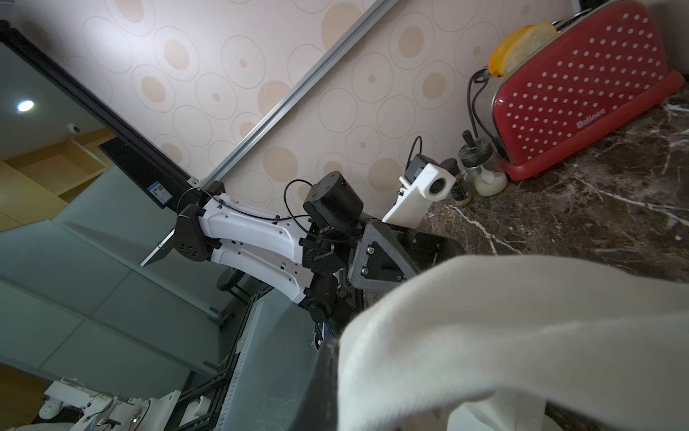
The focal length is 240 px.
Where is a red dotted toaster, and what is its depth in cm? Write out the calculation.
Location: (599, 75)
Opposite edges: (548, 43), (604, 135)
Span in pixels = sqrt((604 - 548)**2 + (135 - 43)**2) = 108 px
Physical span ~ 18.7 cm
Depth = focal length * physical span / span in pixels = 240 * 18.7 / 108 = 41.6 cm
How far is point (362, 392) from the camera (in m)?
0.07
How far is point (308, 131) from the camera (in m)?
0.66
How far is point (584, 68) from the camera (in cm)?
40.5
